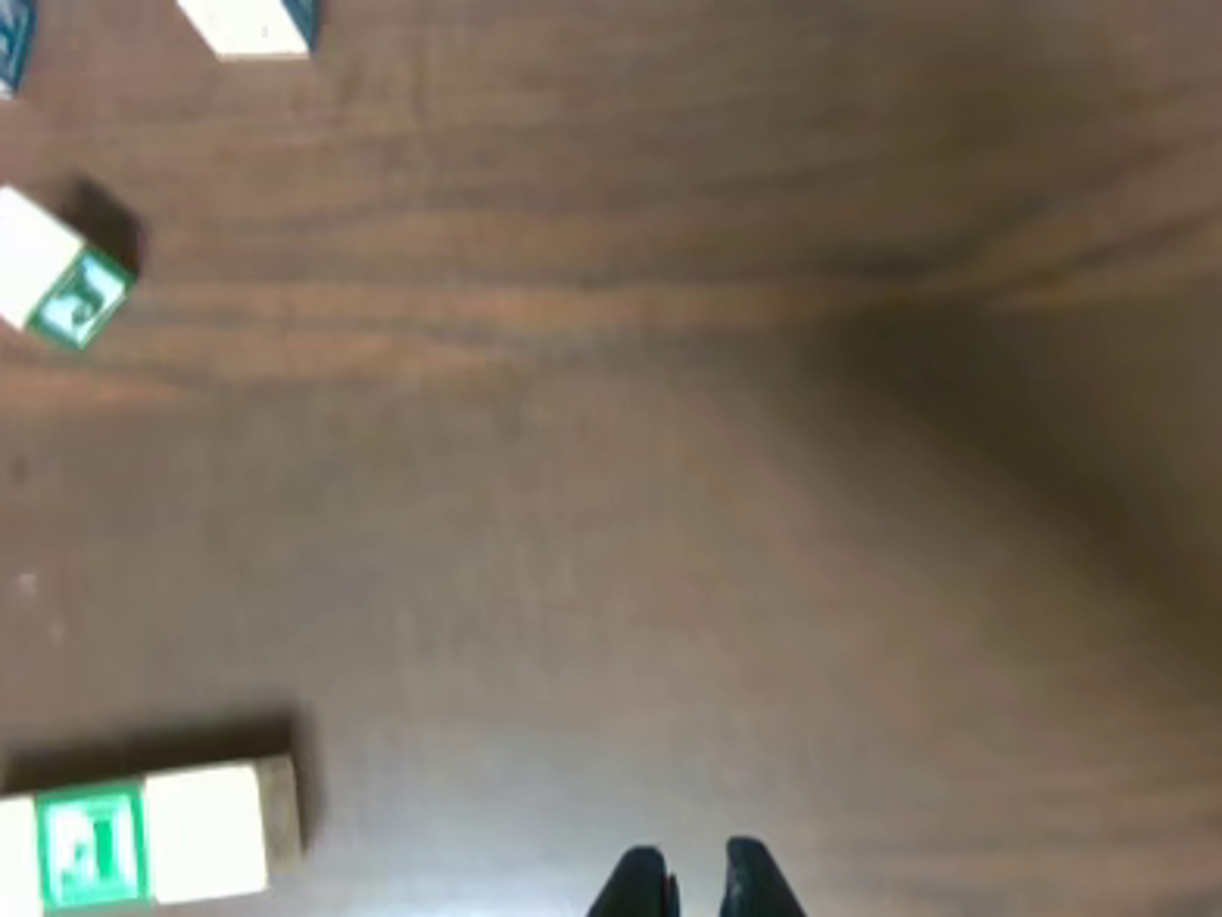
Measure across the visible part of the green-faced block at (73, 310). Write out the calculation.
True size ≈ 2.9 cm
Edges: (52, 337), (114, 262)
Apparent size = √((114 − 52)² + (337 − 262)²) = 97 px
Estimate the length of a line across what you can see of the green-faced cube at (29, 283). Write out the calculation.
True size ≈ 3.1 cm
Edges: (4, 317), (70, 230)
Apparent size = √((70 − 4)² + (317 − 230)²) = 109 px
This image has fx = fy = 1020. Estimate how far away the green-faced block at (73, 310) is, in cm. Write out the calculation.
Depth = focal length × true size / apparent size = 1020 × 2.9 / 97 = 30.5 cm
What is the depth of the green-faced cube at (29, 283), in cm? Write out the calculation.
Depth = focal length × true size / apparent size = 1020 × 3.1 / 109 = 29.0 cm
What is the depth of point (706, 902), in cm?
29.4
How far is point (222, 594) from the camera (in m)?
0.30
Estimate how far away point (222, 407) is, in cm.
31.0
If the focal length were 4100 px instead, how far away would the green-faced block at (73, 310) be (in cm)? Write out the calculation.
Depth = focal length × true size / apparent size = 4100 × 2.9 / 97 = 122.6 cm
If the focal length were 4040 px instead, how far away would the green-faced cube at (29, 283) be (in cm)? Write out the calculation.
Depth = focal length × true size / apparent size = 4040 × 3.1 / 109 = 114.9 cm
